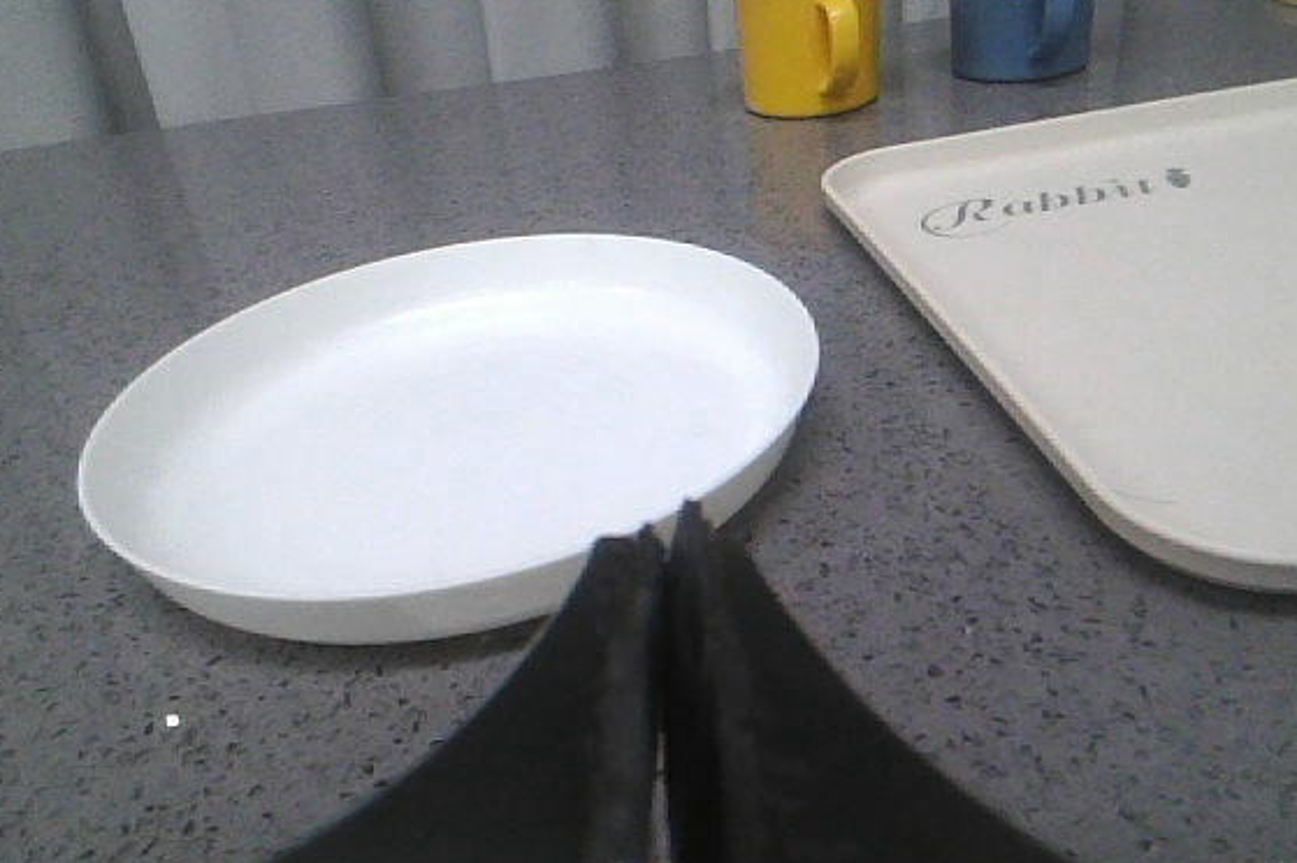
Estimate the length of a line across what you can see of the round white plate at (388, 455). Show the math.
True size ≈ 17.1 cm
Edges: (85, 513), (815, 367)
Apparent size = √((815 - 85)² + (513 - 367)²) = 744 px
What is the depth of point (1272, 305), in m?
0.318
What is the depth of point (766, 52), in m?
0.549
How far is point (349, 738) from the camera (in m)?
0.213
